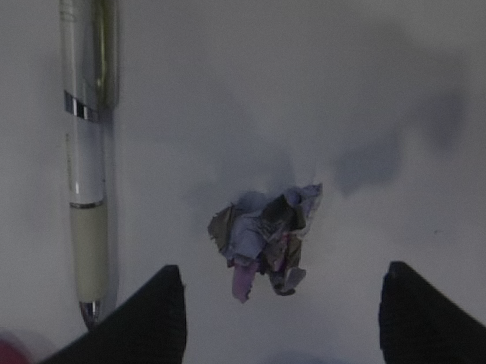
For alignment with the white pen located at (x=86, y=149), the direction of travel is left.
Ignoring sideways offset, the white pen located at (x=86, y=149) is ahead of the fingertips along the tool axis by 0.051 m.
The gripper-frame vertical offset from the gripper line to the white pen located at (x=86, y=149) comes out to 0.020 m up.
